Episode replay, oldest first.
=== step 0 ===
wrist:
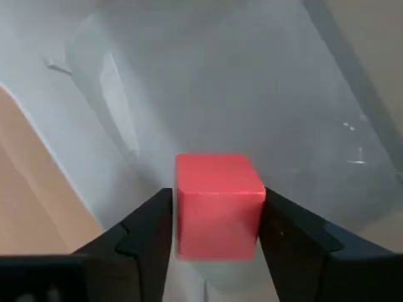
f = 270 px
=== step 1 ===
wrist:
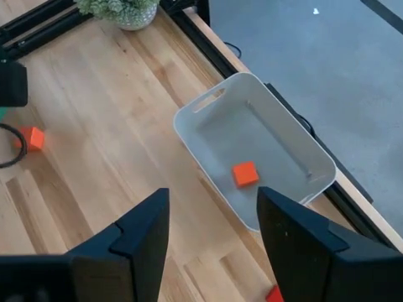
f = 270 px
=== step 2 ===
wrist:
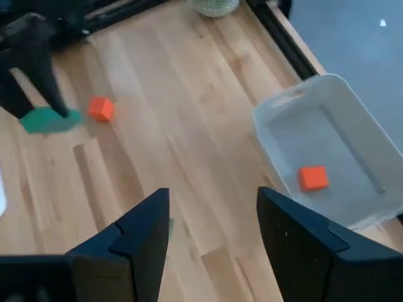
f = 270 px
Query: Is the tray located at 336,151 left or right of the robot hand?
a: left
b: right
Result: b
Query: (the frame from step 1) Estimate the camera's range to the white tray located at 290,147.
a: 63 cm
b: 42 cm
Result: b
